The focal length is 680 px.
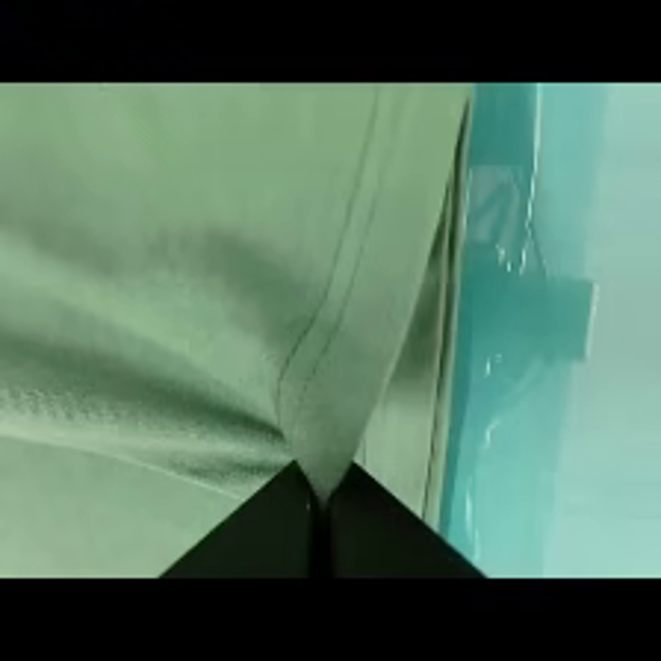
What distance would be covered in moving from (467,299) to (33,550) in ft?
0.709

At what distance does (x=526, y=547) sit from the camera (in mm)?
269

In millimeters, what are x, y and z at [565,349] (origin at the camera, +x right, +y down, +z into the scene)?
(99, -6, 242)

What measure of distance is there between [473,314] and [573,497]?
8.3 centimetres

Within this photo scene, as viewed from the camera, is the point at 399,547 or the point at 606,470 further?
the point at 606,470

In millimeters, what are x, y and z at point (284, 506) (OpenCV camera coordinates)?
(0, 27, 131)

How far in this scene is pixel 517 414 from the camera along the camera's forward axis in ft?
0.827

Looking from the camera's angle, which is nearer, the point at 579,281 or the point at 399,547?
the point at 399,547

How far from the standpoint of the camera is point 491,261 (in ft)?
0.773

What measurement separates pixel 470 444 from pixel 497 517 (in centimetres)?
3.4

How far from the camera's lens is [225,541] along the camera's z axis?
0.115m

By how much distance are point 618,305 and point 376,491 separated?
141 mm

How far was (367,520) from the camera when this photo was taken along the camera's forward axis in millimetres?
126

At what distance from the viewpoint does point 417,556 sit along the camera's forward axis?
0.367 feet

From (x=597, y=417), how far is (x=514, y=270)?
0.063 metres

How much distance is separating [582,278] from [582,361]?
30mm

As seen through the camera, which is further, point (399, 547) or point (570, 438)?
point (570, 438)

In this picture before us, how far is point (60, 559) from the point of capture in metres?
0.303

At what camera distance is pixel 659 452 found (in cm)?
24.6

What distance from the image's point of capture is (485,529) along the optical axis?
0.270 metres

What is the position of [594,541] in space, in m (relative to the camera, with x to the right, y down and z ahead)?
(0.119, 0.067, 0.262)
